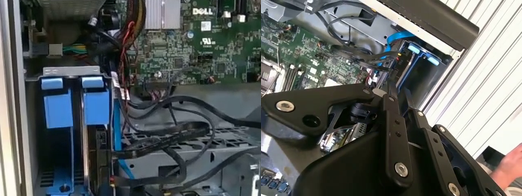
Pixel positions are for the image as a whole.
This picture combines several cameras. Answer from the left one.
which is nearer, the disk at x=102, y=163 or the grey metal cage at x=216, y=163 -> disk
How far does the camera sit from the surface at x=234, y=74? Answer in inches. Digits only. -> 17
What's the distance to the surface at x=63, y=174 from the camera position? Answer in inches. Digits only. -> 12
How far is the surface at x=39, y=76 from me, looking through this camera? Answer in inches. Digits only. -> 9
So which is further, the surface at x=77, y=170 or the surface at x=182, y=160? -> surface at x=182, y=160
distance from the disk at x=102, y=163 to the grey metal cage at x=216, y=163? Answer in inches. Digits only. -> 6
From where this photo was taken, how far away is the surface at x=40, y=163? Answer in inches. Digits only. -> 13
